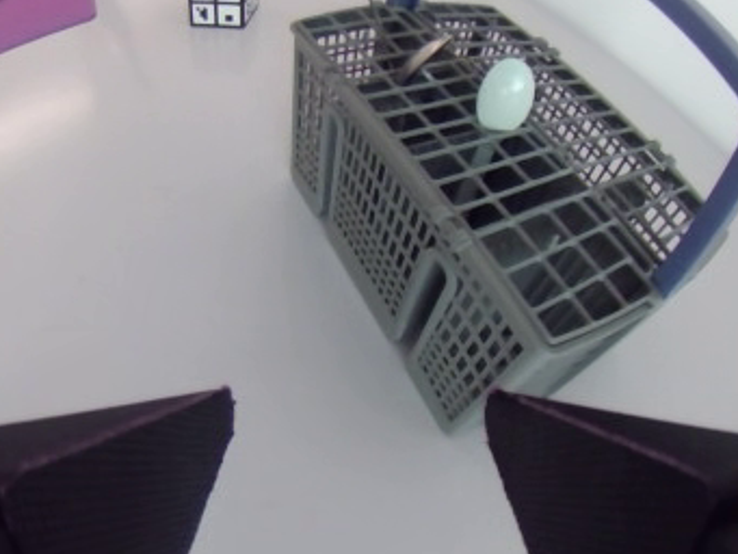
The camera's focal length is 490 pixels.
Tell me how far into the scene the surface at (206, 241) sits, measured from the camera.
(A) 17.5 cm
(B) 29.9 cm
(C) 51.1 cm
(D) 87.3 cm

B

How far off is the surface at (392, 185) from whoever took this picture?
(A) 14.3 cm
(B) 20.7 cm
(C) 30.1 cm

B

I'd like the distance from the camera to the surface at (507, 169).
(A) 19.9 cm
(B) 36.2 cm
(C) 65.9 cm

A

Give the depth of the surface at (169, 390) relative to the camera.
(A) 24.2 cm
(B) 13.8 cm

A

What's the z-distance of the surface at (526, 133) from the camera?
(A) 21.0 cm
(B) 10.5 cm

A

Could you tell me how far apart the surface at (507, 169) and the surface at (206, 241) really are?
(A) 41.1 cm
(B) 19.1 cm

B

